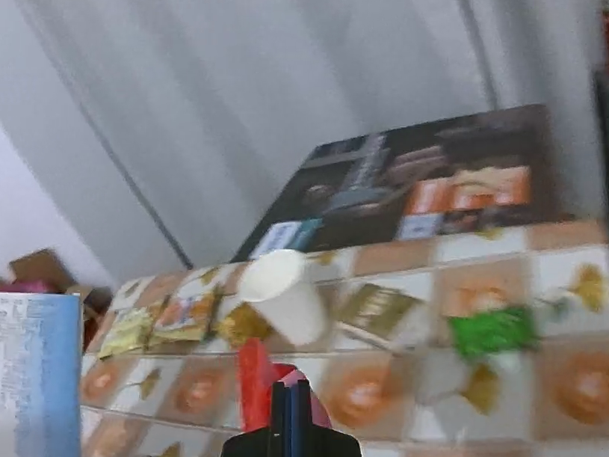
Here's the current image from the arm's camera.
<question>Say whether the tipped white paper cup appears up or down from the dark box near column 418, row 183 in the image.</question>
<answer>down</answer>
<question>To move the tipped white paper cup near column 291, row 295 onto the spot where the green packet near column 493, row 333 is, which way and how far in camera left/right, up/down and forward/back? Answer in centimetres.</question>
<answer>right by 17.2, down by 3.1 and back by 7.9</answer>
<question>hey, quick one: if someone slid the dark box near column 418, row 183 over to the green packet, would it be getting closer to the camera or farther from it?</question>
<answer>closer</answer>
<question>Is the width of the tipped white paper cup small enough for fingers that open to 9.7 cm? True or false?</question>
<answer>True.</answer>
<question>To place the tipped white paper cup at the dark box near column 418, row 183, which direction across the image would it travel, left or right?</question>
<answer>right</answer>
